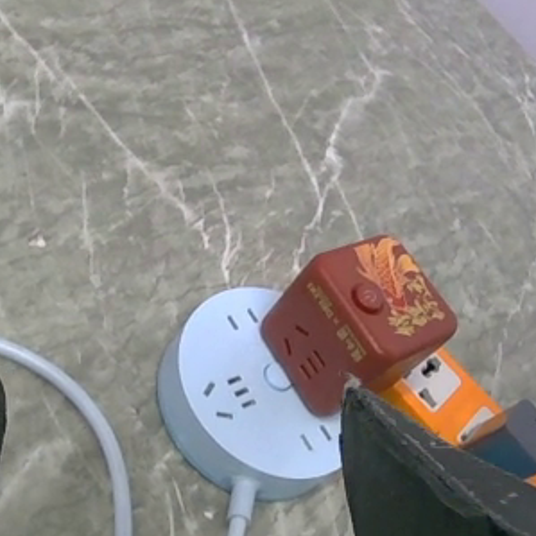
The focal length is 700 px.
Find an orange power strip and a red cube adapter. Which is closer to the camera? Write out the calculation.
Orange power strip: at (443, 393), depth ≈ 36.1 cm
Red cube adapter: at (359, 321), depth ≈ 28.5 cm
Depths: 28.5 < 36.1
Closer: red cube adapter
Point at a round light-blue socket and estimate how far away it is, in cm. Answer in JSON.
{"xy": [246, 402], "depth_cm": 31.5}
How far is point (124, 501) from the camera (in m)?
0.280
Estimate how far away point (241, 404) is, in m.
0.313
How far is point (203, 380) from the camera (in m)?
0.312
